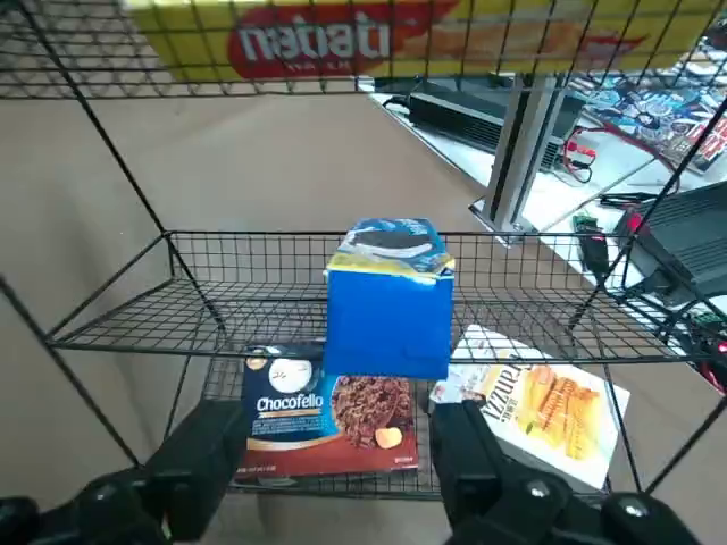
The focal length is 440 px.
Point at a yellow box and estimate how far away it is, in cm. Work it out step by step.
Pixel: (208, 40)
Edge pixels: (149, 40), (695, 40)
Apparent size = 695 - 149 = 546 px
True size ≈ 18.7 cm
Distance = focal length · true size / apparent size = 440 · 18.7 / 546 = 15.1 cm
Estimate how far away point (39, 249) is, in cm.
59.3
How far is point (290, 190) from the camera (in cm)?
64.1
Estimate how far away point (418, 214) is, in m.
0.60
